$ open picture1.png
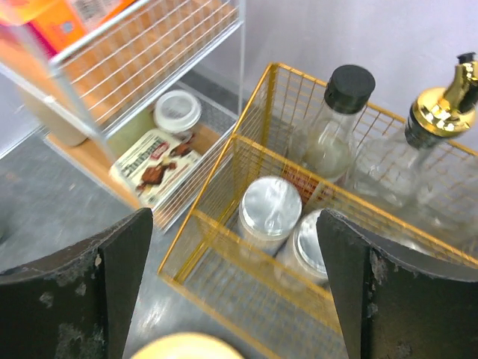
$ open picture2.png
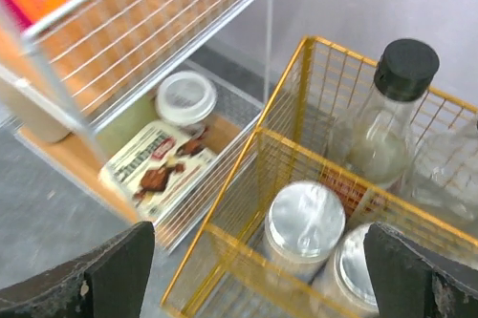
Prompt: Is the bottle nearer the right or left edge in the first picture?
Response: right

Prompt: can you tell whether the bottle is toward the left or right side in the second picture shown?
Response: right

